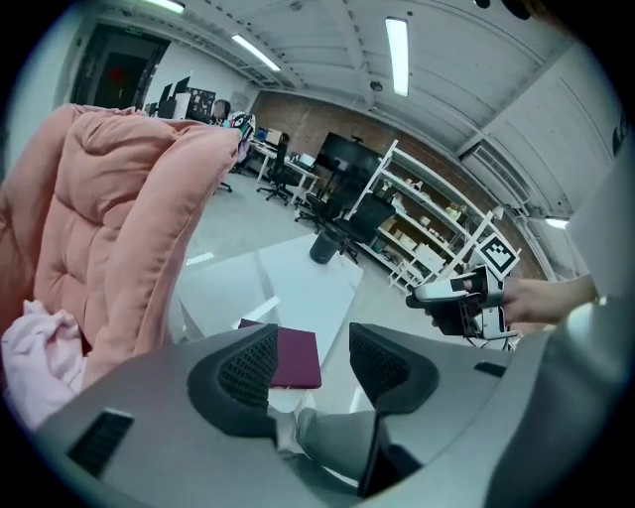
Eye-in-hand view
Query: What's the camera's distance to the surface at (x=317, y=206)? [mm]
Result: 2507 mm
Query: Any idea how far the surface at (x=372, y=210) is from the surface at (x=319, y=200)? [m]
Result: 0.945 m
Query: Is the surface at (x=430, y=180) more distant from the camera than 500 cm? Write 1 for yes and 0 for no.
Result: 0
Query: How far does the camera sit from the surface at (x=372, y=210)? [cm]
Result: 228.6 cm
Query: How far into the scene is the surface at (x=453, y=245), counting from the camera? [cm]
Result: 258.4 cm
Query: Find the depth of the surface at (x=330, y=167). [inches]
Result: 116.7 in
